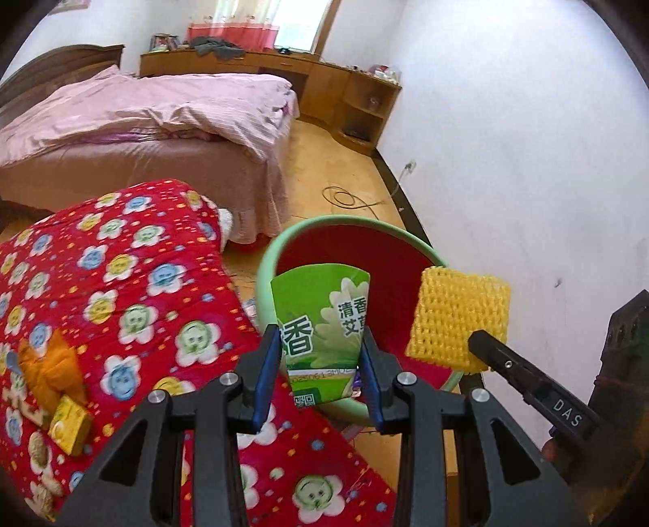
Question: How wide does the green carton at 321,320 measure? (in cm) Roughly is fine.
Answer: Close to 4 cm.

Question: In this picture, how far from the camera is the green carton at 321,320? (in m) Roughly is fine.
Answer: It's about 0.10 m away.

